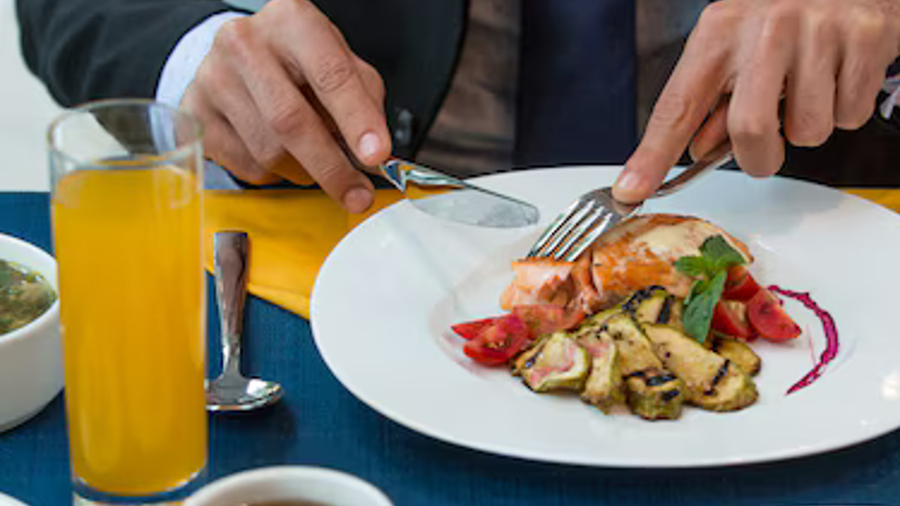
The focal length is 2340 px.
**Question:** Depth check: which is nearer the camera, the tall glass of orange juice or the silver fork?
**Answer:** tall glass of orange juice

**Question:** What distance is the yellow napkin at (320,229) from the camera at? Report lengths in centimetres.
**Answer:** 116.3

